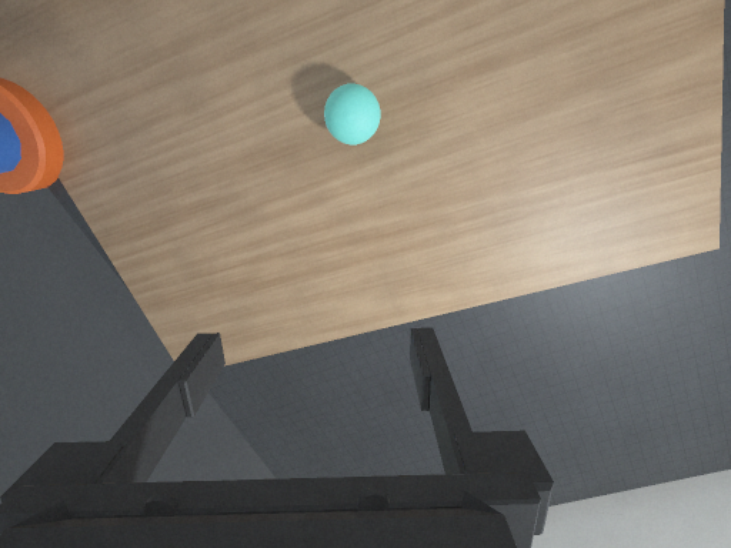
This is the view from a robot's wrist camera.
> I need the actual distance from the ball at x=351, y=113 to the surface at x=233, y=233, not the on-screen one. Measure in cm.
15.5 cm
> How far is the surface at x=233, y=82 away from the surface at x=397, y=346 (cm)?
26.5 cm
> What distance is there between the surface at x=707, y=122 and the surface at x=283, y=316 (cm)?
36.7 cm
> If I'm looking through this camera, how far away is the surface at x=233, y=233 (cm)?
33.1 cm
> Depth-wise, which is further back, the surface at x=283, y=316 or the ball at x=351, y=113?
the surface at x=283, y=316
> Depth estimate for the surface at x=390, y=468, please. Measure in cm.
43.3 cm
